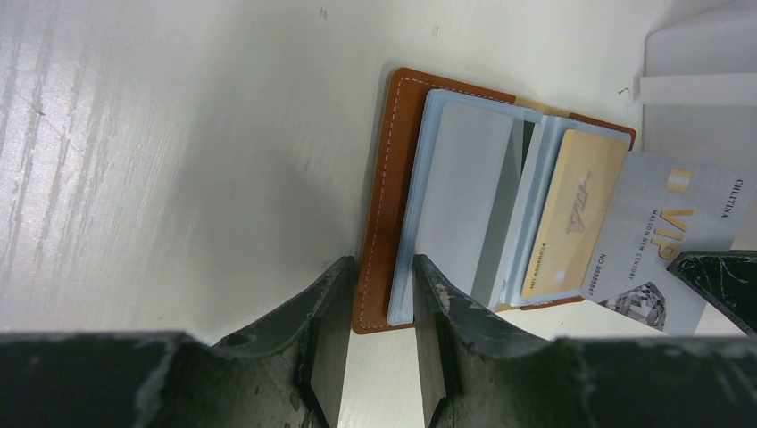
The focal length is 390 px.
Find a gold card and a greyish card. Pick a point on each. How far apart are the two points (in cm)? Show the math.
Gold card: pixel (592, 153), depth ≈ 18.2 cm
Greyish card: pixel (679, 204), depth ≈ 18.2 cm
Difference across the image ≈ 4.9 cm
Depth difference = 18.2 − 18.2 = 0.0 cm
Distance = √(difference across the image² + depth difference²) = √(4.9² + 0.0²) = 4.9 cm
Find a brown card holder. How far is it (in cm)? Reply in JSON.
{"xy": [411, 84], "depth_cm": 13.3}
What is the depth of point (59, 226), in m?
0.10
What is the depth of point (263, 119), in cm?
11.8
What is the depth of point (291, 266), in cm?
13.4
